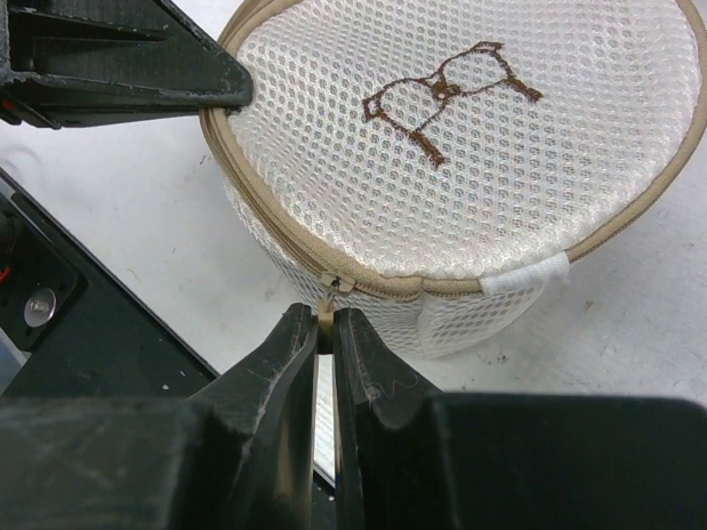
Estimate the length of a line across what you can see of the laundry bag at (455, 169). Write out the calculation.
Real size ≈ 14.1 cm
Endpoints: (223, 169), (681, 169)
Size in pixels = 681 - 223 = 458 px
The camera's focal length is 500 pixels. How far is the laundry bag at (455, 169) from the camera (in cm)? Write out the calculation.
Depth = focal length * real size / size in pixels = 500 * 14.1 / 458 = 15.4 cm
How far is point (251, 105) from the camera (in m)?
0.185
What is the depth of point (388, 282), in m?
0.143
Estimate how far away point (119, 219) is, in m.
0.384
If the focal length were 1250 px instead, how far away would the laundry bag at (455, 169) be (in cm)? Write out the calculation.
Depth = focal length * real size / size in pixels = 1250 * 14.1 / 458 = 38.5 cm
